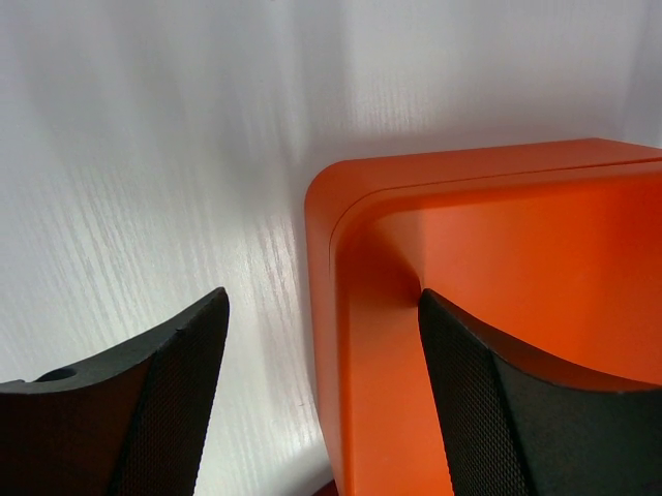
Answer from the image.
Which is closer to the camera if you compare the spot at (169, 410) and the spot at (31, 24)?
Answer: It looks like the spot at (169, 410) is nearer.
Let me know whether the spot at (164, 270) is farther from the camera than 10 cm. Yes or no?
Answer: yes
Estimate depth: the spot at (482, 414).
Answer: Somewhere near 9.1 cm.
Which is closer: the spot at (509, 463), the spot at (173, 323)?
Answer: The nearer one is the spot at (509, 463).
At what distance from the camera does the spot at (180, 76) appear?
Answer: Around 16.1 cm.
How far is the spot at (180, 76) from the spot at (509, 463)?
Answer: Around 16.8 cm, point to point.
